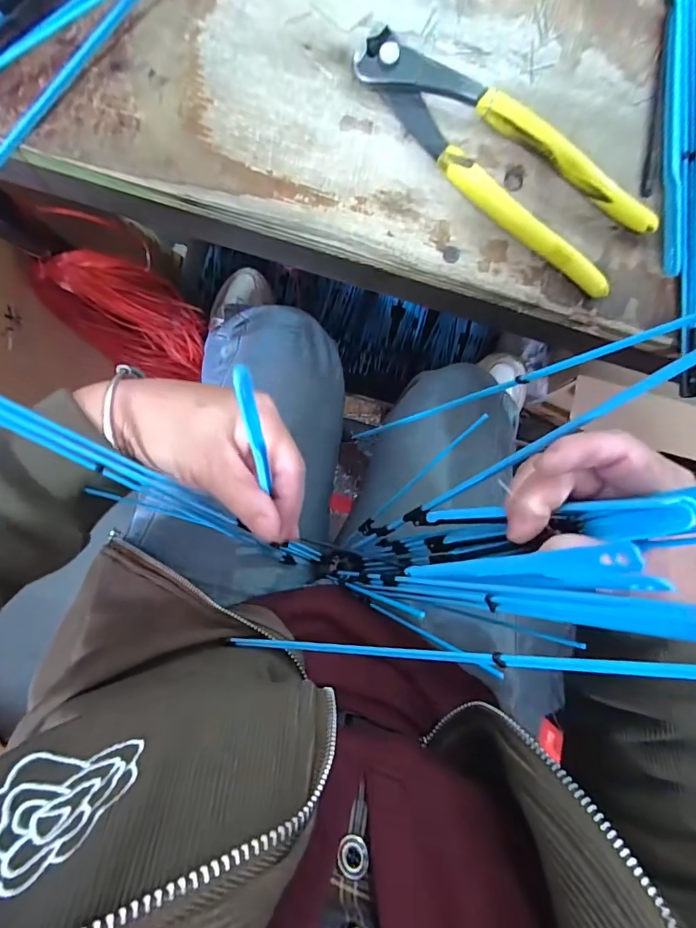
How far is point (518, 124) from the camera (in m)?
0.224
